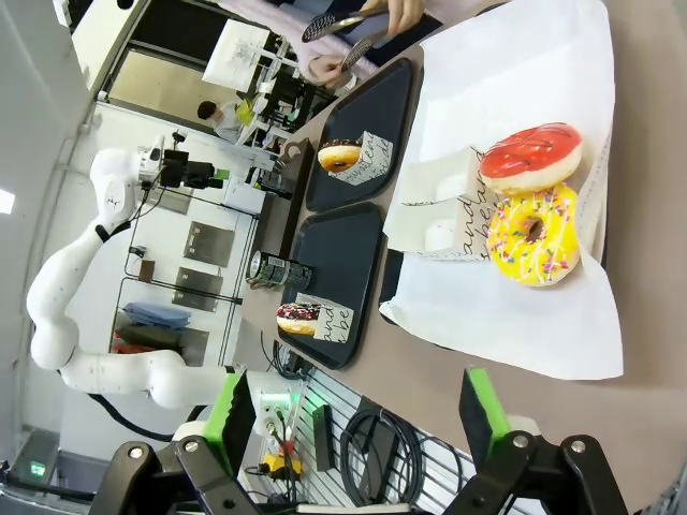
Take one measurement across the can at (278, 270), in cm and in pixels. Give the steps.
Actual span ~ 11.9 cm
Edges: (250, 265), (312, 276)
Span in the image = sqrt((312 - 250)**2 + (276 - 265)**2) = 63 px
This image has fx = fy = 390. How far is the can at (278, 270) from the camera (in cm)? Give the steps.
Distance = focal length * actual span / span in the image = 390 * 11.9 / 63 = 73.7 cm
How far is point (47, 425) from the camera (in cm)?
306.5
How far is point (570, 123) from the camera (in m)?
0.303
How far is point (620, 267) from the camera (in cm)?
24.9
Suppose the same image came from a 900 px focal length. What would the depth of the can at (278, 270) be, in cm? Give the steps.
Distance = focal length * actual span / span in the image = 900 * 11.9 / 63 = 170.0 cm
